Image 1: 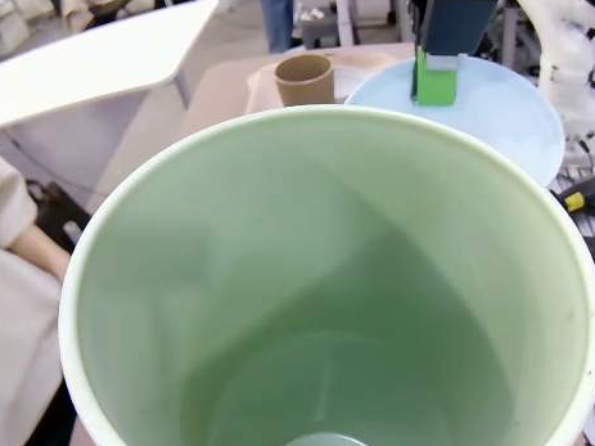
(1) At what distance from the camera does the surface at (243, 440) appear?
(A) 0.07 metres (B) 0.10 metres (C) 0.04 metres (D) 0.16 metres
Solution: D
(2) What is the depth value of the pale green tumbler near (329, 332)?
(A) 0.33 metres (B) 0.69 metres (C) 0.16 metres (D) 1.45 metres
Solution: C
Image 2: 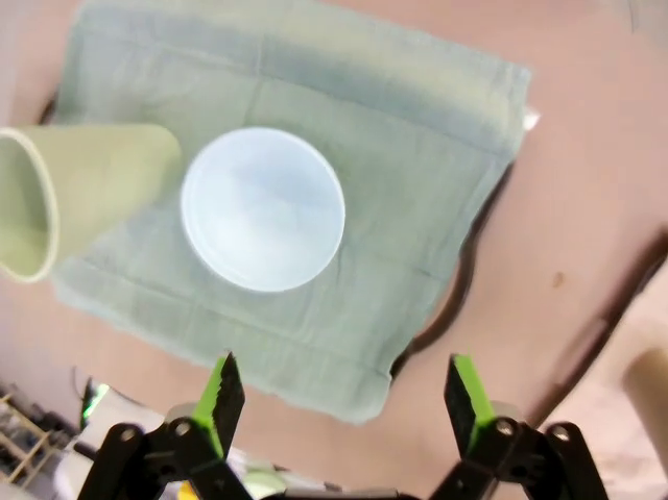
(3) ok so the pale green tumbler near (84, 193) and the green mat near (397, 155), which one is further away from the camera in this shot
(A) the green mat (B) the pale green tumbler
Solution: A
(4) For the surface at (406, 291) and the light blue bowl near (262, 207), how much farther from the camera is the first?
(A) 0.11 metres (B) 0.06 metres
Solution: B
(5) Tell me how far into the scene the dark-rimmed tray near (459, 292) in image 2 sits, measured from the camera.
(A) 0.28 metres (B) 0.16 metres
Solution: A
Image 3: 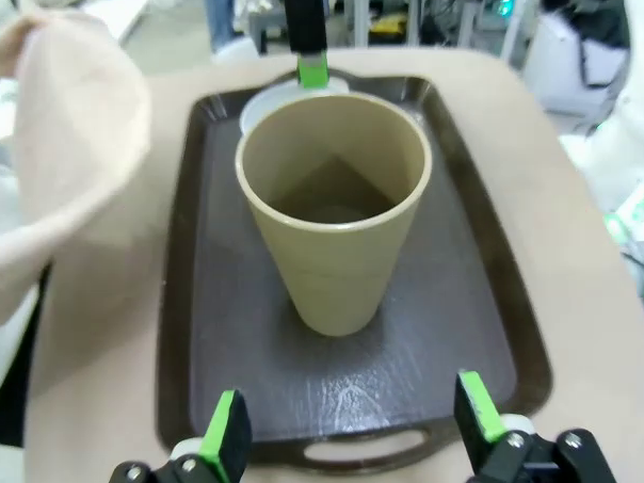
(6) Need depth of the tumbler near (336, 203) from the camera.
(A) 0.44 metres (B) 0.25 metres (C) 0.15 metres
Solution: B
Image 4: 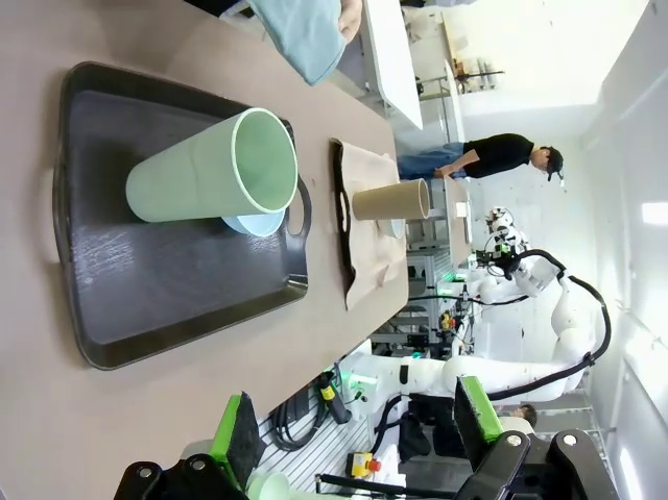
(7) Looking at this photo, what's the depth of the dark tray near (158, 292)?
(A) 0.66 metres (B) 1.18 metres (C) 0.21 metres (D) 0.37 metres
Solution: D
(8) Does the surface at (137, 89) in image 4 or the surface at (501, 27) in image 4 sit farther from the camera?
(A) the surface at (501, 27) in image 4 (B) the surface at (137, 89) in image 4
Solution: A
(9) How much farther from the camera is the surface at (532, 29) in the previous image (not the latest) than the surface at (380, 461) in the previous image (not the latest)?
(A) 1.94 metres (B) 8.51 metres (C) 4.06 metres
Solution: A
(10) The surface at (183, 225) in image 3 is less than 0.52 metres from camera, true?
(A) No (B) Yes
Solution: B
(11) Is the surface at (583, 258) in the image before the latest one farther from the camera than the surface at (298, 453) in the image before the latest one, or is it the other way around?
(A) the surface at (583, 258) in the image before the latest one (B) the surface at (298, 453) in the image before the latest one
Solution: A
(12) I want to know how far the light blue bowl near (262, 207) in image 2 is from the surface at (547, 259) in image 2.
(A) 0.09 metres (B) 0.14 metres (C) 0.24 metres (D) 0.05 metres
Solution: C
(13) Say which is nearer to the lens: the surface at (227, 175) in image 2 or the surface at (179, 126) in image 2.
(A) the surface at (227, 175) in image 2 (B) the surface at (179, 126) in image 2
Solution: A
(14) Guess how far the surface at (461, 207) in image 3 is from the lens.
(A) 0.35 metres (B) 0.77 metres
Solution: A
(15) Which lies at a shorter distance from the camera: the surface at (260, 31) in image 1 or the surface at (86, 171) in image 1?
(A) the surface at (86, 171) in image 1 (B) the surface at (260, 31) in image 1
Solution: A
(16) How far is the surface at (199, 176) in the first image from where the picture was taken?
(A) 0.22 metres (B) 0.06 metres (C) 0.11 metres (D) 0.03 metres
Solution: C
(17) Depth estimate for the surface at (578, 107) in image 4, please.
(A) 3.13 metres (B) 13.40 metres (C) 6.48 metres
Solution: A
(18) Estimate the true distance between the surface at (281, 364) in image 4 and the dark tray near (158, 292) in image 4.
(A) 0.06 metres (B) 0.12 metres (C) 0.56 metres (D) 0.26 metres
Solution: D
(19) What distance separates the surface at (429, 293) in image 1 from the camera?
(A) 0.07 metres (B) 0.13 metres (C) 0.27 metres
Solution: B
